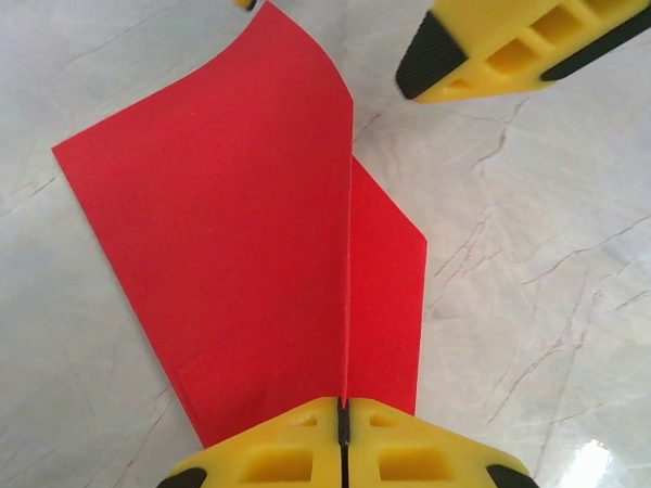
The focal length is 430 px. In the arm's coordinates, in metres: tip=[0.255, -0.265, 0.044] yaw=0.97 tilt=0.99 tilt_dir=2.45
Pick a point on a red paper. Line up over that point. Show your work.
Red paper: at (213, 189)
Spot straight below the gripper: (331, 441)
Offset right in the image ≈ -0.042 m
Offset up in the image ≈ 0.081 m
Image right, in the arm's axes = (cos(yaw), sin(yaw)) = (cos(0.97), sin(0.97)) = (0.565, 0.825)
Image up, in the arm's axes = (-sin(yaw), cos(yaw)) = (-0.825, 0.565)
Move = offset right × image right + offset up × image up = -0.042 × (0.565, 0.825) + 0.081 × (-0.825, 0.565) = (-0.091, 0.011) m
Target = tip + move = (0.255, -0.265) + (-0.091, 0.011) = (0.164, -0.254) m
Distance to move = √((-0.091)² + 0.011²) = 0.092 m
Lined up before the move (within 0.02 m)? 0.092 ≥ 0.02, so no
